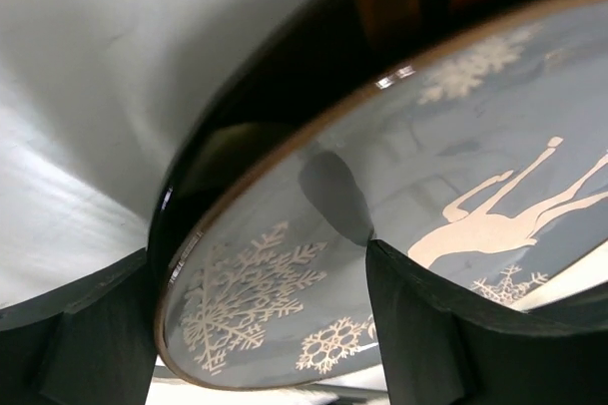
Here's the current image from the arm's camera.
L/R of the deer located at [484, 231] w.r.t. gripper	right
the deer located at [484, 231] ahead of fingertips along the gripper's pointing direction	1.6 centimeters
